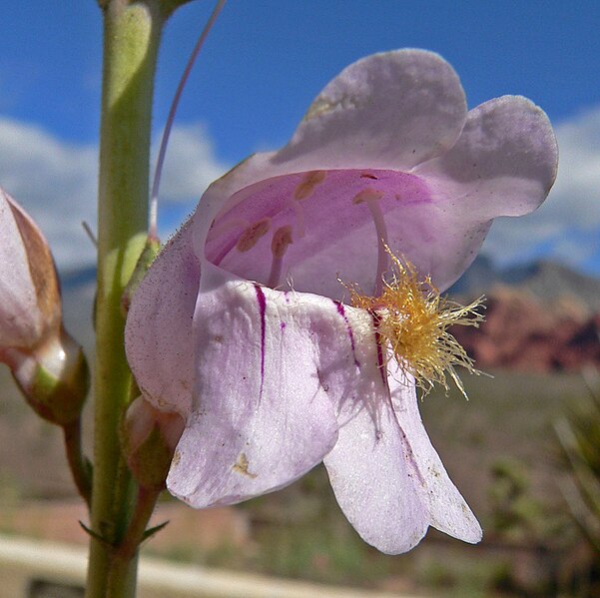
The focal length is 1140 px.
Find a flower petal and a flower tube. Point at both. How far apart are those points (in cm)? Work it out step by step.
Flower petal: pixel (373, 453), depth ≈ 7.0 cm
Flower tube: pixel (317, 329), depth ≈ 7.1 cm
Offset across the image ≈ 0.8 cm
Depth offset = 7.1 − 7.0 = 0.1 cm
Total distance = √(offset across the image² + depth offset²) = √(0.8² + 0.1²) = 0.8 cm
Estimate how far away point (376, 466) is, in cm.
6.9
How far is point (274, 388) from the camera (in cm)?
6.7
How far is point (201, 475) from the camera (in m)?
0.065
